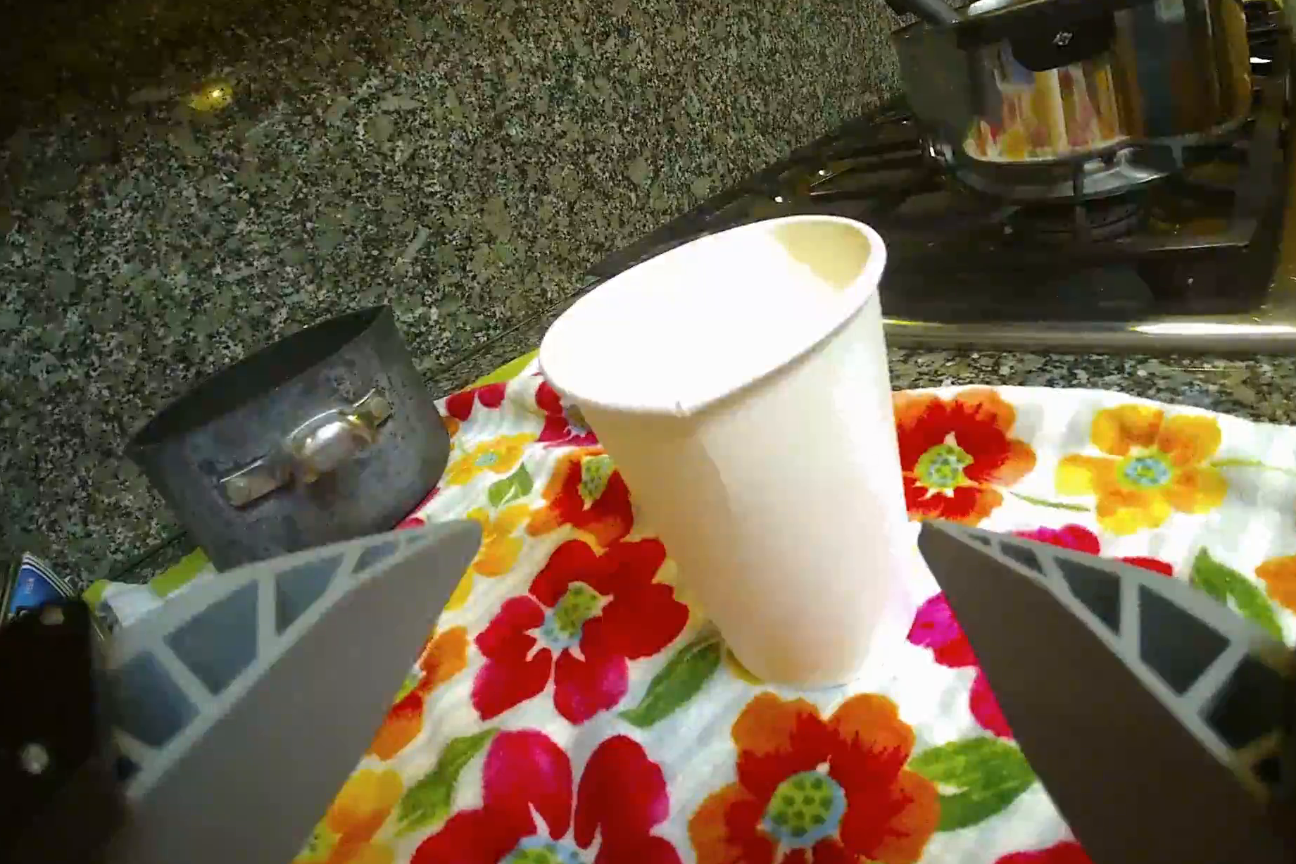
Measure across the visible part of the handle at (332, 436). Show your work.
Real size ≈ 8.6 cm
Edges: (227, 500), (389, 403)
Size in pixels = √((389 - 227)² + (500 - 403)²) = 189 px
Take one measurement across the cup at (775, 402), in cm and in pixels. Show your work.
Real size ≈ 10.9 cm
Edges: (675, 249), (897, 590)
Size in pixels = √((897 - 675)² + (590 - 249)²) = 407 px
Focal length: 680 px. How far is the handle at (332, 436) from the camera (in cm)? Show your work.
Depth = focal length · real size / size in pixels = 680 · 8.6 / 189 = 30.9 cm
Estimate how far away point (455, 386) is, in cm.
54.3
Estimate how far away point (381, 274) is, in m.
0.535
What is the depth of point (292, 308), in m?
0.491
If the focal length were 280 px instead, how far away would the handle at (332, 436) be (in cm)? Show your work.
Depth = focal length · real size / size in pixels = 280 · 8.6 / 189 = 12.7 cm
